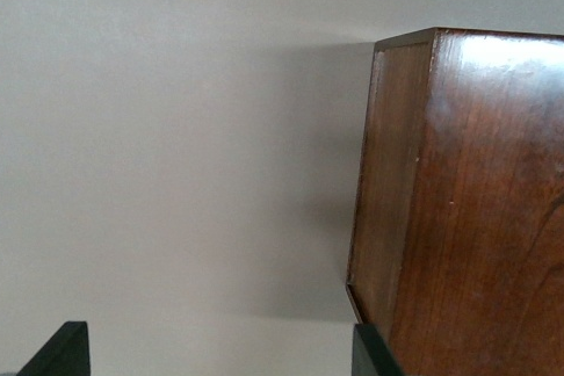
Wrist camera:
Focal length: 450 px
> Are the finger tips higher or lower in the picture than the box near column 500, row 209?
Lower.
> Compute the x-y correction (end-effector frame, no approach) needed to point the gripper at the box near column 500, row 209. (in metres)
0.241 meters right, then 0.012 meters up.
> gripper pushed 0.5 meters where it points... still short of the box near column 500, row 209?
No.
